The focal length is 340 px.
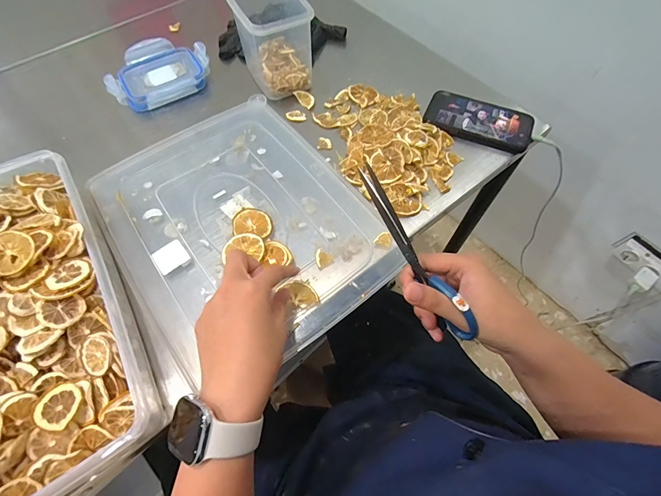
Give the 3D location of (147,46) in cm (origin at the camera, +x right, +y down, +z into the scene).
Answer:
(-29.9, -33.1, 55.6)

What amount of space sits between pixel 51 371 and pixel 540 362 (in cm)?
44.7

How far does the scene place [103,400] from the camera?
0.31 meters

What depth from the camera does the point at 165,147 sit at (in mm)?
484

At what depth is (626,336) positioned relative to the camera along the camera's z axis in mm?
997

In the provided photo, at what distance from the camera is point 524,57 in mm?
989

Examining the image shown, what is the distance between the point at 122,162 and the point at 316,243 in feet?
0.99

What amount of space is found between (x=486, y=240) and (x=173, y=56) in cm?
105.8

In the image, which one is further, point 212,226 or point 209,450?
point 212,226

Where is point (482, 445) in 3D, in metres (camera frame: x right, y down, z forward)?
(0.129, 0.168, 0.289)

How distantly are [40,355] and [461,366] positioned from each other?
0.50 meters

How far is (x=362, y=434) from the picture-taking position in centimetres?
44.8

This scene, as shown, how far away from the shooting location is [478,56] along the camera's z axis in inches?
44.46

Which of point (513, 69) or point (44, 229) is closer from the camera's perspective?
point (44, 229)

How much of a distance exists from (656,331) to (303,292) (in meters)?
1.09

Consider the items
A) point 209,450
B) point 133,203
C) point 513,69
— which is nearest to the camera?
point 209,450

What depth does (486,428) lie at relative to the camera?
420 millimetres

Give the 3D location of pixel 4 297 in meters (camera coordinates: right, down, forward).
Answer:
(-0.313, 0.048, 0.325)

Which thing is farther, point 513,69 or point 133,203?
point 513,69

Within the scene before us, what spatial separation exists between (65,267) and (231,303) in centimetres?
19.5

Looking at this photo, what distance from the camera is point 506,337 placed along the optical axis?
287 millimetres

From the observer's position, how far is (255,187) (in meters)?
0.45

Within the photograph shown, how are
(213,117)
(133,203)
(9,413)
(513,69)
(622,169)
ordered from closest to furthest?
1. (9,413)
2. (133,203)
3. (213,117)
4. (622,169)
5. (513,69)
